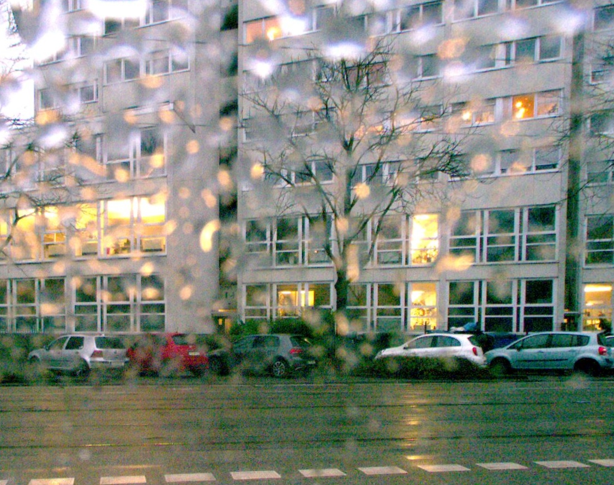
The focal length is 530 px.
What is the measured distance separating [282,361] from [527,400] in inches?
295

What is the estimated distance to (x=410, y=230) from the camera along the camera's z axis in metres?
32.3

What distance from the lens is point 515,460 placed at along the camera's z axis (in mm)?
6536

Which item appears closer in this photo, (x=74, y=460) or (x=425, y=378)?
(x=74, y=460)

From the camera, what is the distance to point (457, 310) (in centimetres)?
3144

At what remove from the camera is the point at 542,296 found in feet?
105

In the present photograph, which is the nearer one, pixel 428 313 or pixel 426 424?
pixel 426 424

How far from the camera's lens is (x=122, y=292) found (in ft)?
99.6

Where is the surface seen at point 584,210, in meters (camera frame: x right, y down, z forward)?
(14.82, -1.33, 35.22)

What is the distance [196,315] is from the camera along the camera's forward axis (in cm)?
2763

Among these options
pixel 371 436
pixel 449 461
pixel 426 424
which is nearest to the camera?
pixel 449 461

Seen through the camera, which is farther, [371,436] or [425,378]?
[425,378]

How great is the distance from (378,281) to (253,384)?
18196mm

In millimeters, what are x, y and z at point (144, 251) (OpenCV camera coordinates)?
(-8160, 266, 25954)

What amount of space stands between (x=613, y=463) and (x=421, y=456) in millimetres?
2034

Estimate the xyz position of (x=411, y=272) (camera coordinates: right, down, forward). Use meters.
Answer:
(5.46, 1.80, 31.88)

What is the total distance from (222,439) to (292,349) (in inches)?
410

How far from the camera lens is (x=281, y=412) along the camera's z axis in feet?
30.2

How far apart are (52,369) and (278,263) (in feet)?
59.1

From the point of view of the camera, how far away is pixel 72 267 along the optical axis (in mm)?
25152

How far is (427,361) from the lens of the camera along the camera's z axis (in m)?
18.4

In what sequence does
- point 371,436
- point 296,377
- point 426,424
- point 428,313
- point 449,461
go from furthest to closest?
point 428,313 → point 296,377 → point 426,424 → point 371,436 → point 449,461

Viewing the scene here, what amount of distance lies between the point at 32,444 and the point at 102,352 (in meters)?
9.80
